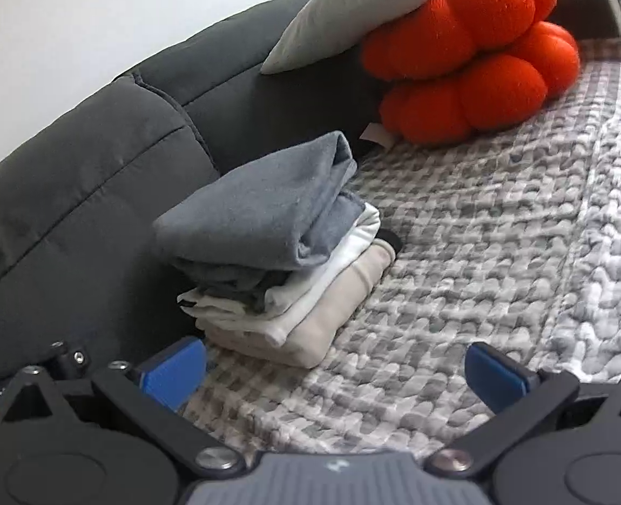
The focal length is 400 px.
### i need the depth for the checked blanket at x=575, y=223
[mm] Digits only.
291

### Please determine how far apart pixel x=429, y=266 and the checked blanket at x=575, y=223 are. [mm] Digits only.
149

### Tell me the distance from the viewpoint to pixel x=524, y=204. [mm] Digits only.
358

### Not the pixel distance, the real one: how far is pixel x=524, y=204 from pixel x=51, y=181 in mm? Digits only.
649

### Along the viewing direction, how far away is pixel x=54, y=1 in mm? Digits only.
650

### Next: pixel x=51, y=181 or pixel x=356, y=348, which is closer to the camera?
pixel x=356, y=348

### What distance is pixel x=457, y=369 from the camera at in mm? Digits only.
261

